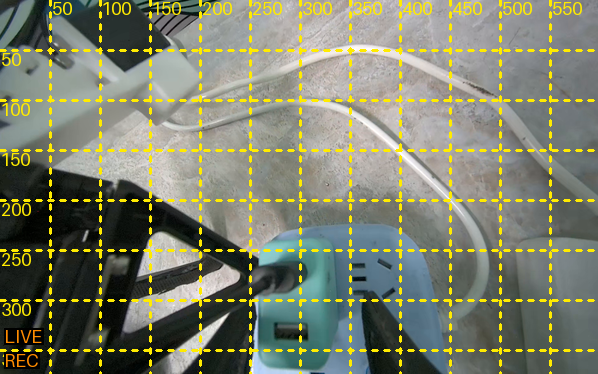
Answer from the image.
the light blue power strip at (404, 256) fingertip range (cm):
5.7
